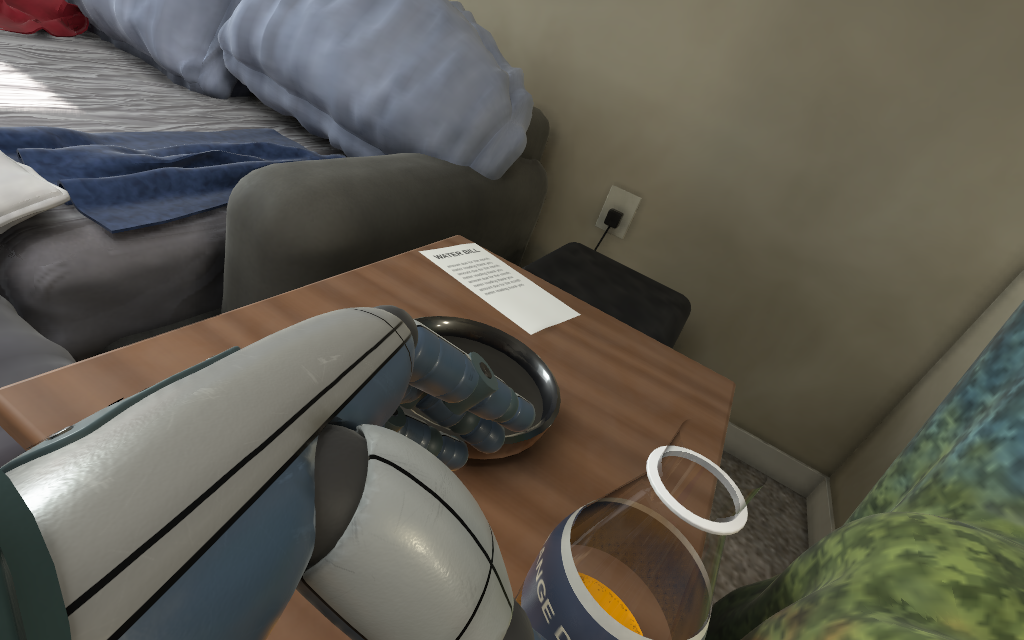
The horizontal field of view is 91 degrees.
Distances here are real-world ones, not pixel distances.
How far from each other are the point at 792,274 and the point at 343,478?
54.17 inches

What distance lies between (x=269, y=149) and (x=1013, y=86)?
1.459 meters

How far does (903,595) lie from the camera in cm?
30.3

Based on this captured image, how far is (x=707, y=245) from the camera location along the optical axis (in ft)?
4.295

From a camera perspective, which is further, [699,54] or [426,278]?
[699,54]

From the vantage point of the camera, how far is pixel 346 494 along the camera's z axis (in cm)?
7.6

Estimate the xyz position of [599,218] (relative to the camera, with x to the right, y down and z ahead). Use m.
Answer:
(0.247, -0.286, 1.412)

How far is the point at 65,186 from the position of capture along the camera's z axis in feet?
2.214

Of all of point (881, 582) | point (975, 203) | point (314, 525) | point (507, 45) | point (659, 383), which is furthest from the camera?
point (507, 45)

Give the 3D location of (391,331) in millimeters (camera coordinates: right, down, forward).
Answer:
(-28, 3, 115)

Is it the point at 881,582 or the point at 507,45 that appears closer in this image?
the point at 881,582

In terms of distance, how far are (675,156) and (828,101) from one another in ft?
1.100

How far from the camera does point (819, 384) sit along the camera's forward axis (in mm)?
1294

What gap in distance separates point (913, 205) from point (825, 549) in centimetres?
103.1

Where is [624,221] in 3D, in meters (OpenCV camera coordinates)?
(0.311, -0.272, 1.382)

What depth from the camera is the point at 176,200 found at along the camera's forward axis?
783 mm

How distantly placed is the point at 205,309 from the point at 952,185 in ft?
4.833

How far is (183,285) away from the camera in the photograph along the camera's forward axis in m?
0.772

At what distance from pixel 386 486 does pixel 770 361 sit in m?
1.442

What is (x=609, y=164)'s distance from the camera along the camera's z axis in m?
1.357

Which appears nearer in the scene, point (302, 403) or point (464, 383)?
point (302, 403)

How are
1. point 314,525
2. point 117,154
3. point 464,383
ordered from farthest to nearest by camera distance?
point 117,154 → point 464,383 → point 314,525

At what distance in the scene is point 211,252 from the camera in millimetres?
790
